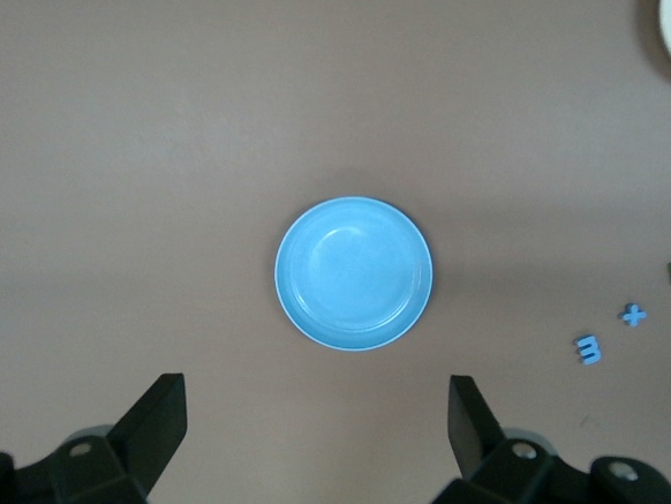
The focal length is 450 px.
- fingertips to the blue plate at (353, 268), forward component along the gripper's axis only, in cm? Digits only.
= 42.4
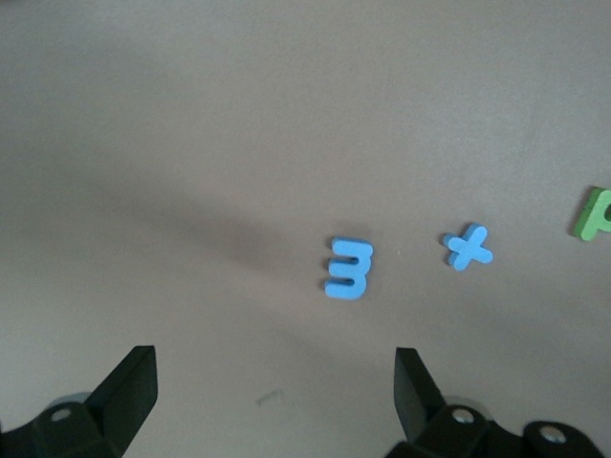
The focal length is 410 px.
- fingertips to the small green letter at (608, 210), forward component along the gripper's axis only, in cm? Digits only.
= 8.7
